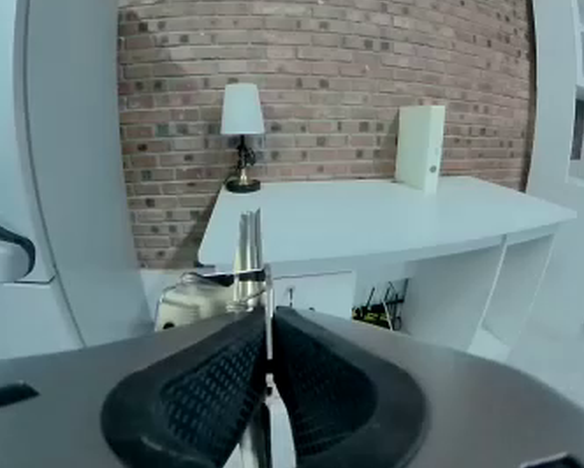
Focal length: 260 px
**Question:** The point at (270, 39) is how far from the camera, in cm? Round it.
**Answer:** 84 centimeters

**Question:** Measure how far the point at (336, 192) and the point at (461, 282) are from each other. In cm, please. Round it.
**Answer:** 58 centimeters

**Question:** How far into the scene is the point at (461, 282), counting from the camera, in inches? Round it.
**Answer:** 37 inches

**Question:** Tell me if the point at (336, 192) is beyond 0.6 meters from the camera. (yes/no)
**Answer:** yes

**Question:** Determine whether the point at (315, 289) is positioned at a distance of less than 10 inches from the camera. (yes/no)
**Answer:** no

